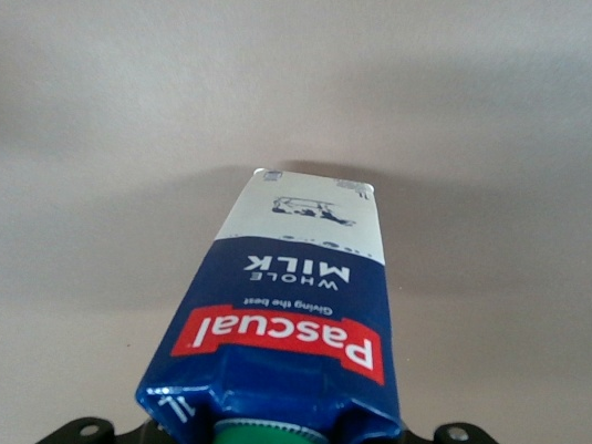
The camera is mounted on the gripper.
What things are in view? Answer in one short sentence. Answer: A carton of Pascual whole milk with a green cap, a plain beige-grey surface, and black hardware at the bottom edge.
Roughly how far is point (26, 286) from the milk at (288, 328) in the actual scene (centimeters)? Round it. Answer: 32
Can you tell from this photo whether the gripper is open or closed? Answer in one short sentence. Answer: No, only bits of black hardware show at the bottom edge, so its state can't be told.
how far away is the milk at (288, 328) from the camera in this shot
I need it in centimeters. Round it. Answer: 12
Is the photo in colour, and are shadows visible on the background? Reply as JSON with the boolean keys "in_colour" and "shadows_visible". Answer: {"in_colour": true, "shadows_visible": true}
